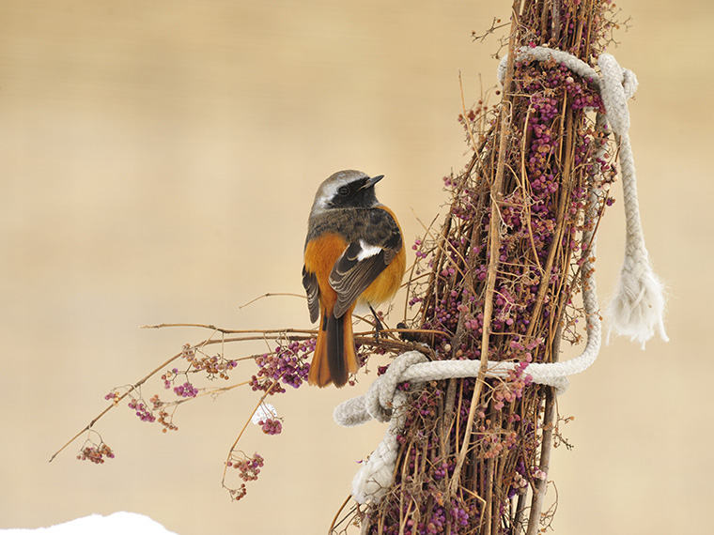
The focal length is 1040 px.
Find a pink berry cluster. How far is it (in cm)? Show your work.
Location: (283, 367)
Endpoints: (253, 389), (315, 341)
Apparent size = sqrt((315 - 253)^2 + (389 - 341)^2) = 78 px
Actual size ≈ 4.3 cm
Depth = focal length * actual size / apparent size = 1040 * 4.3 / 78 = 57.3 cm
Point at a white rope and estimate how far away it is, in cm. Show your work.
Location: (540, 374)
Endpoints: (364, 501), (634, 77)
Apparent size = sqrt((634 - 364)^2 + (501 - 77)^2) = 503 px
Actual size ≈ 27.0 cm
Depth = focal length * actual size / apparent size = 1040 * 27.0 / 503 = 55.8 cm
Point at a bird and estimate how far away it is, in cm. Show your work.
Location: (348, 267)
Endpoints: (327, 385), (359, 171)
Apparent size = sqrt((359 - 327)^2 + (385 - 171)^2) = 216 px
Actual size ≈ 13.5 cm
Depth = focal length * actual size / apparent size = 1040 * 13.5 / 216 = 65.0 cm
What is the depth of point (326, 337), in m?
0.583
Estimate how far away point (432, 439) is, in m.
0.548
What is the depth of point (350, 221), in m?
0.670
